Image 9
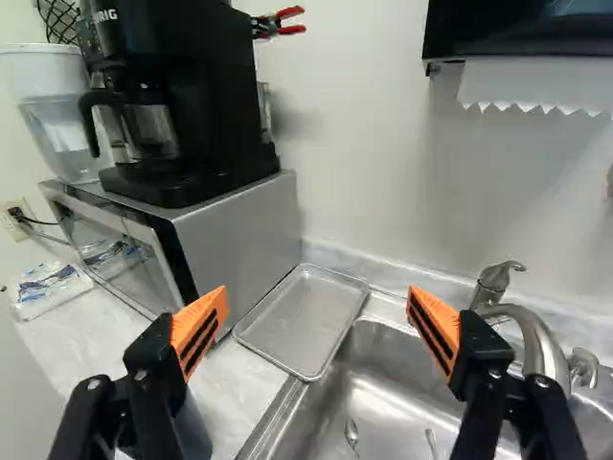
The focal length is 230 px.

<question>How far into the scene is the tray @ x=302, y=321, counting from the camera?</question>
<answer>Roughly 0.569 m.</answer>
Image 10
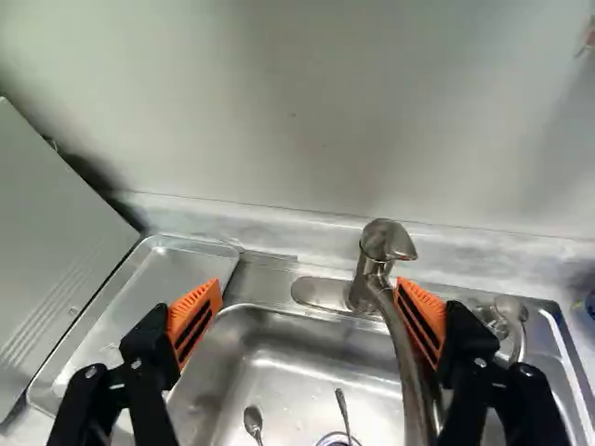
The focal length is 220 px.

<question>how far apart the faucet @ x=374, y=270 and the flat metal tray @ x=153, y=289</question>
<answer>approx 0.420 m</answer>
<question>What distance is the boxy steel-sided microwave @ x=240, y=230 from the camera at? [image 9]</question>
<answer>I'd estimate 0.471 m.</answer>
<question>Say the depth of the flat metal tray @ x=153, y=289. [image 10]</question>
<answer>The flat metal tray @ x=153, y=289 sits about 0.432 m away.</answer>
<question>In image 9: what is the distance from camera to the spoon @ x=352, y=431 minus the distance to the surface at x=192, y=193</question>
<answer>The spoon @ x=352, y=431 is farther by 0.147 m.</answer>
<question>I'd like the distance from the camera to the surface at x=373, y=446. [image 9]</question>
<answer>I'd estimate 0.518 m.</answer>
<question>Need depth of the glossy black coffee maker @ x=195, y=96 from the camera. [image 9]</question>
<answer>Close to 0.383 m.</answer>
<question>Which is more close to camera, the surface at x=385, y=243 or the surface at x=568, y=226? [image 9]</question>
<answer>It looks like the surface at x=568, y=226 is nearer.</answer>
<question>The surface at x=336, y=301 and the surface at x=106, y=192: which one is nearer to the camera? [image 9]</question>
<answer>The surface at x=106, y=192 is nearer.</answer>
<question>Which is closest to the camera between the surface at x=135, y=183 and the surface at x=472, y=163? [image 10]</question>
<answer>The closer one is the surface at x=472, y=163.</answer>
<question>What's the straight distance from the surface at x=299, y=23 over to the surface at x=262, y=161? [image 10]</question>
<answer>Looks like 0.170 m.</answer>
